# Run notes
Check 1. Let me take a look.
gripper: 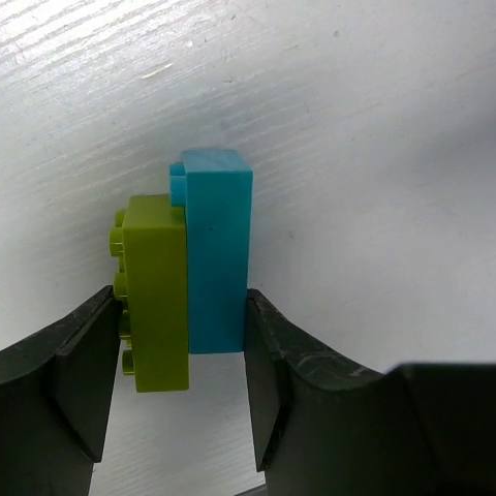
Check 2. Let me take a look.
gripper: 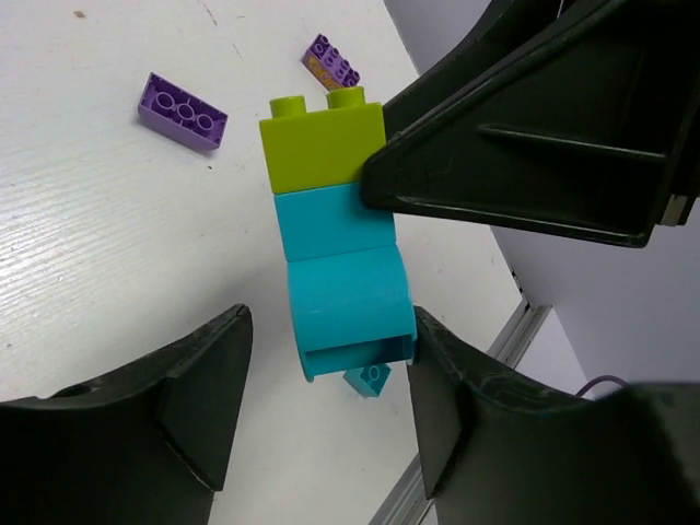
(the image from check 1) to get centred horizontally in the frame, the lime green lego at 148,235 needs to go right.
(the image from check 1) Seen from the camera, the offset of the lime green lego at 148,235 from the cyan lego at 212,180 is 0.7 inches to the left, 0.6 inches down and 0.2 inches forward.
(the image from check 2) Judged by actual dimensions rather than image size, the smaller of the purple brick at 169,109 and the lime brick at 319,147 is the lime brick.
